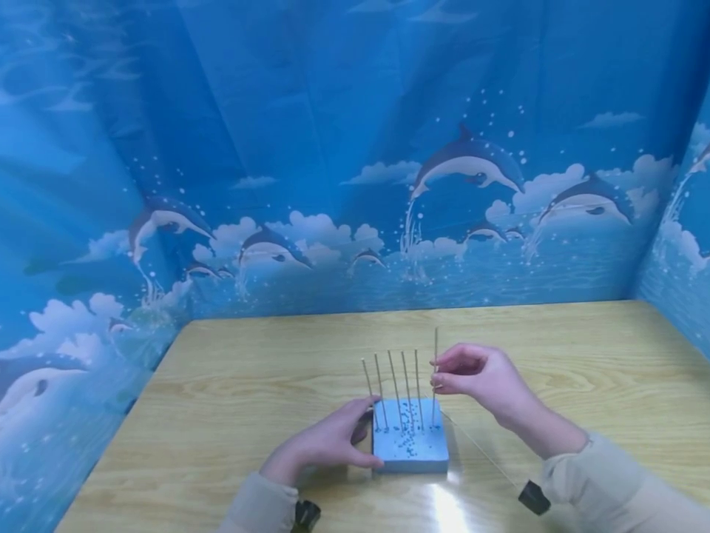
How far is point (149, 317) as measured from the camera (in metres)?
0.699

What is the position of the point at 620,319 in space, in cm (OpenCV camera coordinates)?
(52.3, 11.6, 69.4)

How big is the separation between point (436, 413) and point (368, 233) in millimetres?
354

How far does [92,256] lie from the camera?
0.535 meters

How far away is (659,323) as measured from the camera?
67.9 centimetres

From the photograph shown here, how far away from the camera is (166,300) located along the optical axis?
27.47 inches

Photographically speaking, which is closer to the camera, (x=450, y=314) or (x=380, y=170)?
(x=380, y=170)

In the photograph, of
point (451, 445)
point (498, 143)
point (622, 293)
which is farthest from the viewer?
point (622, 293)

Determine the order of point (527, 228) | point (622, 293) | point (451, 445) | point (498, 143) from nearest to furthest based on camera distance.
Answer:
point (451, 445)
point (498, 143)
point (527, 228)
point (622, 293)

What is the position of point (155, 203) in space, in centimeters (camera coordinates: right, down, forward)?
(-37.1, -13.0, 65.3)

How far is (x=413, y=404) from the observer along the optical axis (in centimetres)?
53.7

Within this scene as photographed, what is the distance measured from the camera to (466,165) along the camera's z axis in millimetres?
591

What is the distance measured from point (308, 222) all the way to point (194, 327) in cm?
39.1

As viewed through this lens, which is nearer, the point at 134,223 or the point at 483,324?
the point at 134,223

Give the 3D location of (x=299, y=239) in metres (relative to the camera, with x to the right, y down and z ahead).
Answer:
(-0.105, -0.056, 0.665)

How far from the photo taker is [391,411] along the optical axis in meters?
0.522

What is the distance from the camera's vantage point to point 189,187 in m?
0.649

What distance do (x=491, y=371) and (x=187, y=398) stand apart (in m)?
0.535

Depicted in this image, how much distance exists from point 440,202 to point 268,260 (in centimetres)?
35.4

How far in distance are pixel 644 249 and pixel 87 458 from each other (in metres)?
1.051

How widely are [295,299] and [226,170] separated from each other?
1.045 ft

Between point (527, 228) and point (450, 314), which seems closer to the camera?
point (527, 228)

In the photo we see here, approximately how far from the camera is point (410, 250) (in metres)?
0.678
